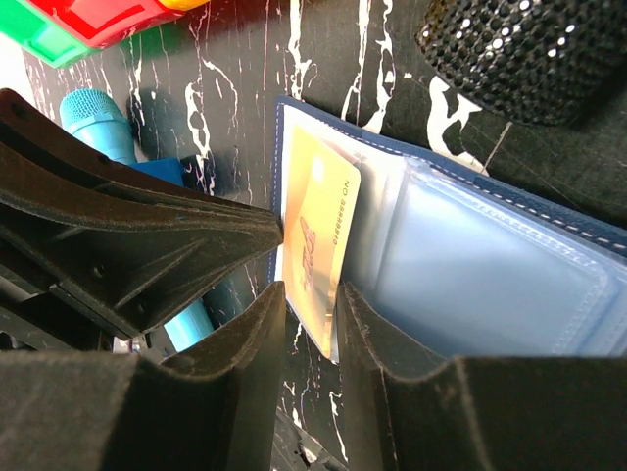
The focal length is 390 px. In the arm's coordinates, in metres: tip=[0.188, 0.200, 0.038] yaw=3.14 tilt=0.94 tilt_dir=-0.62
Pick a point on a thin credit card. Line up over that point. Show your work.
Thin credit card: at (323, 182)
Going straight down, the gripper lands at: (317, 287)
Gap right in the picture: about 0.001 m
Gap up in the picture: about 0.042 m
Picture right, in the arm's axes = (cos(yaw), sin(yaw)) = (cos(3.14), sin(3.14)) = (-1.000, 0.002)
Picture up, in the arm's axes = (-sin(yaw), cos(yaw)) = (-0.002, -1.000)
Move = gap right * picture right + gap up * picture up = 0.001 * (-1.000, 0.002) + 0.042 * (-0.002, -1.000) = (-0.001, -0.042) m
Target = tip + move = (0.188, 0.200) + (-0.001, -0.042) = (0.187, 0.158) m
Length of the move = sqrt((-0.001)^2 + (-0.042)^2) = 0.042 m
Lined up already (within 0.02 m)? 0.042 >= 0.02, so no
